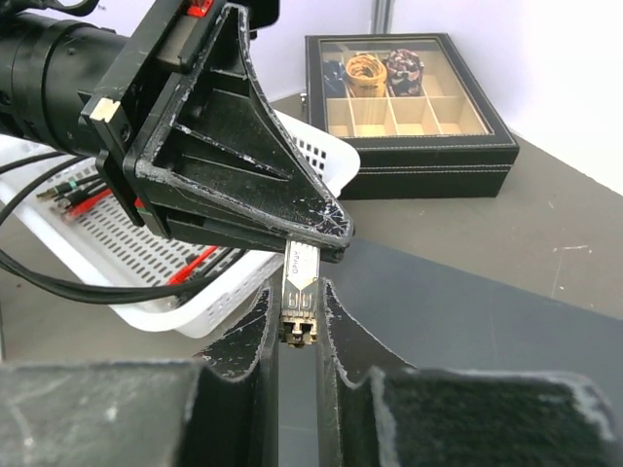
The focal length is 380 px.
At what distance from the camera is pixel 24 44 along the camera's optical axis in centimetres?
15.2

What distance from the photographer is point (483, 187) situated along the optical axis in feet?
1.563

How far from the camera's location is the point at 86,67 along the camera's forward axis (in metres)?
0.151

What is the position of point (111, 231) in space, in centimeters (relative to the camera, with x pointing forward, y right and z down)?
(45.7, -24.1, -0.7)

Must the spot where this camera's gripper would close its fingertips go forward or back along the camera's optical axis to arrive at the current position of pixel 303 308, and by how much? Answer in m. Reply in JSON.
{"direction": "back", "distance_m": 0.039}

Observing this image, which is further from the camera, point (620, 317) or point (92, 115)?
point (620, 317)

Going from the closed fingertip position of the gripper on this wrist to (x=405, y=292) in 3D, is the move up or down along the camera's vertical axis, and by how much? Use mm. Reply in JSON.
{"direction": "down", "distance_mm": 30}

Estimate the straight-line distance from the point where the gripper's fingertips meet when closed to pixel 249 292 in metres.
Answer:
0.229

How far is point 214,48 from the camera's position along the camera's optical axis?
15.9cm

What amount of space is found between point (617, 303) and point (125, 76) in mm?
470

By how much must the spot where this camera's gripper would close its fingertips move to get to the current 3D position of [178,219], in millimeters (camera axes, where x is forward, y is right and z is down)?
(13, -53, -28)

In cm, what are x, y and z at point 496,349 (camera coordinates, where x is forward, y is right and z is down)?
(30.9, 15.1, 9.2)

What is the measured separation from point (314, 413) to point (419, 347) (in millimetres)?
285

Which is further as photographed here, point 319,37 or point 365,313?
point 319,37

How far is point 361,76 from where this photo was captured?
0.587 metres

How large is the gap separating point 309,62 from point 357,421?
61.8cm

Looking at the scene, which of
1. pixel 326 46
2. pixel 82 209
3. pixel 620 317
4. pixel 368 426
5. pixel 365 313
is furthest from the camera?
pixel 326 46

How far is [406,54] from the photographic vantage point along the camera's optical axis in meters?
0.609

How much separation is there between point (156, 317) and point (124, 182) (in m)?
0.143

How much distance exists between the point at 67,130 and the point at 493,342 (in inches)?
12.78

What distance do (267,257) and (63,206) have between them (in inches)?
12.12

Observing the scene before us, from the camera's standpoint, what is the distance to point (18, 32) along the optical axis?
0.503 ft

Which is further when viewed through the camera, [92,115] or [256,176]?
[256,176]

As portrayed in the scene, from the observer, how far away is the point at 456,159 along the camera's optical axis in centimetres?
44.4

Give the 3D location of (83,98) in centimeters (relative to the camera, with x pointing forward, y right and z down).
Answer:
(15.0, -9.1, -5.5)

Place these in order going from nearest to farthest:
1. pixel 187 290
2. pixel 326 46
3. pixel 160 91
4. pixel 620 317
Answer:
pixel 160 91
pixel 187 290
pixel 620 317
pixel 326 46

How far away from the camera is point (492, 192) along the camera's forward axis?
48.4 centimetres
